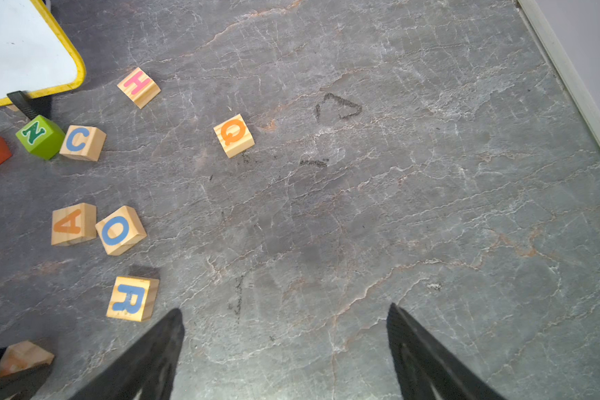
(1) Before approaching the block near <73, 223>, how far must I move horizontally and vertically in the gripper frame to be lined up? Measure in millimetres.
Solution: 192 mm left, 29 mm down
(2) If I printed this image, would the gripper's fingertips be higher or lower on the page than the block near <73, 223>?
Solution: lower
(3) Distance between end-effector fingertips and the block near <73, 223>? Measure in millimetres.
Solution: 224 mm
